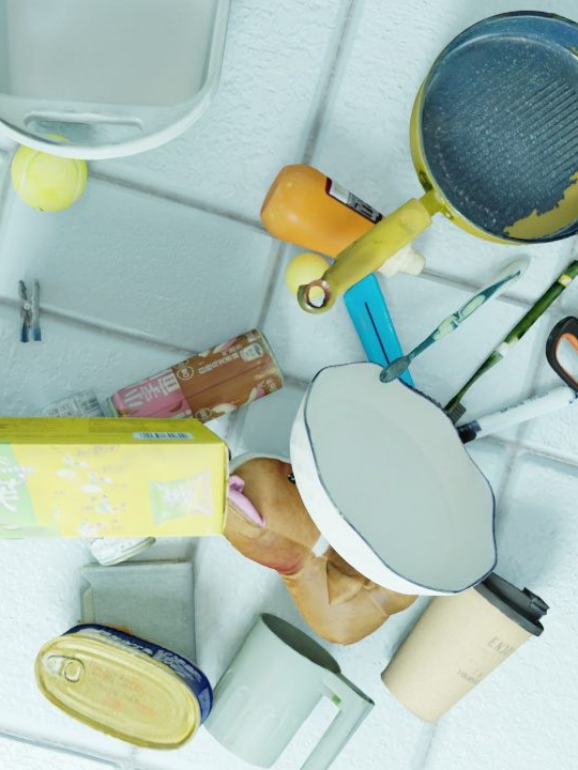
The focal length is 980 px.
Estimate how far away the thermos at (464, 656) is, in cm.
84.3
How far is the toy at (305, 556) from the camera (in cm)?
81.0
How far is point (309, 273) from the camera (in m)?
0.836
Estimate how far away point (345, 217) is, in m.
0.815
